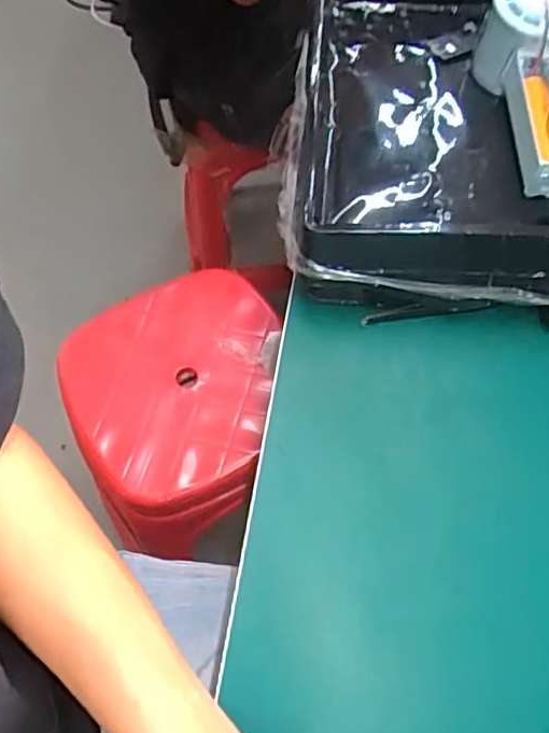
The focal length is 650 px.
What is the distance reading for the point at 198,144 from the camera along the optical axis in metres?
1.010

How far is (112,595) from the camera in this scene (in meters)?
0.320

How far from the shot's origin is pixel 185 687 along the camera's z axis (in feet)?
1.008

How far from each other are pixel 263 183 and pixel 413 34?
0.917 meters

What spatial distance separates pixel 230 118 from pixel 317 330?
59.6cm

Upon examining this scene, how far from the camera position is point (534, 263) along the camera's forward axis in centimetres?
40.2

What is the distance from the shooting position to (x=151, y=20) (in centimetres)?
86.4

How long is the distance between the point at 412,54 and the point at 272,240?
3.397ft

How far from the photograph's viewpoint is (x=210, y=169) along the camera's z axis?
102.8 cm

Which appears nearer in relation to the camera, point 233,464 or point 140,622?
point 140,622

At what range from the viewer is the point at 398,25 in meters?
0.535

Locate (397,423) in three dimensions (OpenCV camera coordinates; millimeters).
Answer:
(83, 38, 432)

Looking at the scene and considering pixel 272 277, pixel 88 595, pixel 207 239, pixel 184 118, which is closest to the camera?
pixel 88 595

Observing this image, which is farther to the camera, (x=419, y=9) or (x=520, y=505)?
(x=419, y=9)

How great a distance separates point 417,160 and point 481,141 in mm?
77

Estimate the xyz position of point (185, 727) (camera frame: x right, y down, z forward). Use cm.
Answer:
(-4.1, 16.5, 29.0)

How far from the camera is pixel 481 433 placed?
1.400ft

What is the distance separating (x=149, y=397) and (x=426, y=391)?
16.06 inches

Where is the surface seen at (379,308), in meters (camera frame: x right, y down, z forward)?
(0.071, -0.039, 0.439)

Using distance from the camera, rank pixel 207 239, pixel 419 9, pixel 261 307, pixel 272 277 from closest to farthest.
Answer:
pixel 419 9, pixel 261 307, pixel 272 277, pixel 207 239

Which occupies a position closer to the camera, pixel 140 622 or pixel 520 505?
pixel 140 622

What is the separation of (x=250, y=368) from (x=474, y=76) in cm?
38.3

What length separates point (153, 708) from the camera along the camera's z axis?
0.948 feet
